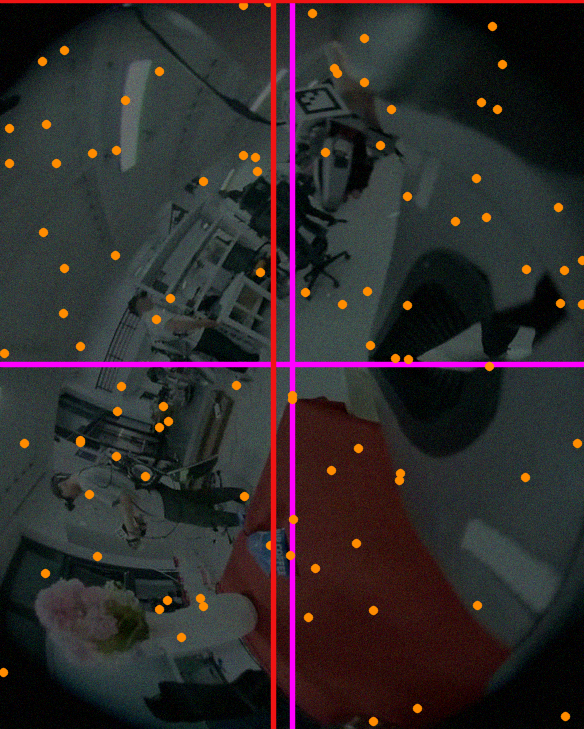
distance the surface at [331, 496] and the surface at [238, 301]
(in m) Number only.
2.83

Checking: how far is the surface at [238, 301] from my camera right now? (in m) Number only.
2.63

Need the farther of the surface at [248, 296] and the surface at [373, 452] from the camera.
surface at [248, 296]

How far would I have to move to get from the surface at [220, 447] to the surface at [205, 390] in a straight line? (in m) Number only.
1.07

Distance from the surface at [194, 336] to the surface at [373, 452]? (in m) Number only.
1.84

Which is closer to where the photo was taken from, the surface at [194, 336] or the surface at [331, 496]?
surface at [331, 496]

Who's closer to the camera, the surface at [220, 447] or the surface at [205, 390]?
surface at [220, 447]

